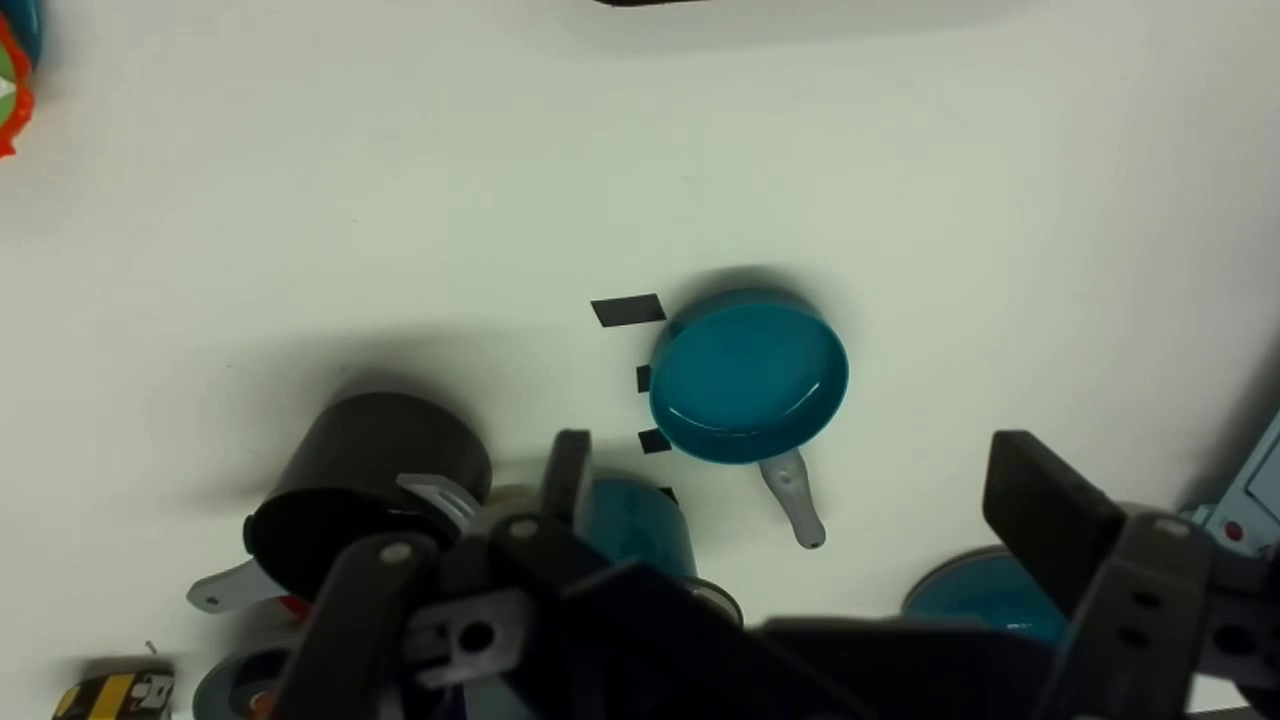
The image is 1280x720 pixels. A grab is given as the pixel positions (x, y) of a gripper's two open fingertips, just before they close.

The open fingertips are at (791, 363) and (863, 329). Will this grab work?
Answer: Yes

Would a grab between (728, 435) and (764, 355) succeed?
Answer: No

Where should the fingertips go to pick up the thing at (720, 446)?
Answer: [[722, 472], [758, 399]]

